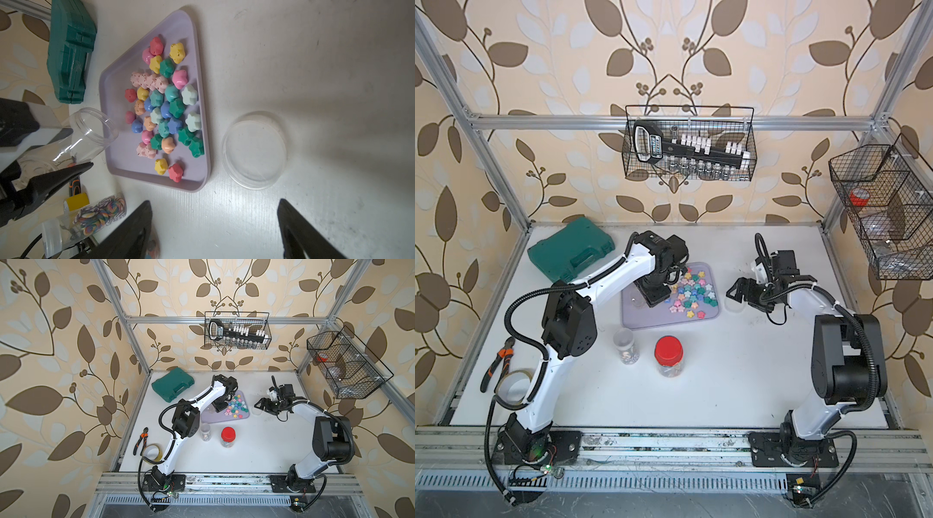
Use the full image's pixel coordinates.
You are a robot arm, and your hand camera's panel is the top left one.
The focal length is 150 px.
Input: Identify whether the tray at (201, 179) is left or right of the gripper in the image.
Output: Looks like left.
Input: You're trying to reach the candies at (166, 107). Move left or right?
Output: The answer is left.
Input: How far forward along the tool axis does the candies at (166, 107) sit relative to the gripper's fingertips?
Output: Roughly 5.5 inches ahead of the tips.
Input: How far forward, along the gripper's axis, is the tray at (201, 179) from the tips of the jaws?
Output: 3.2 inches or so.
